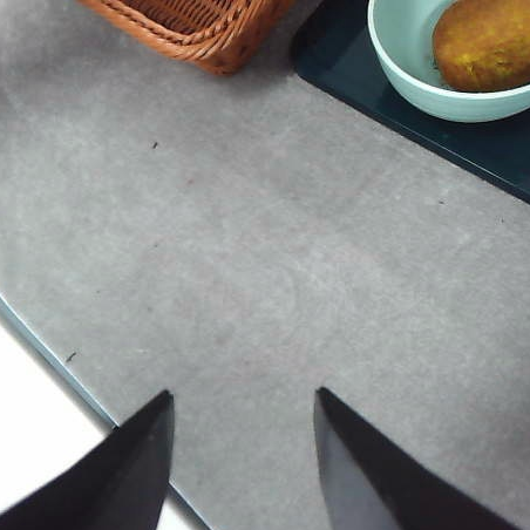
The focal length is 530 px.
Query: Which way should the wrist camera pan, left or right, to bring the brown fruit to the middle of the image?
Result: right
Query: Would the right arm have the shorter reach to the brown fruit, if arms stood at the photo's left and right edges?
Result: yes
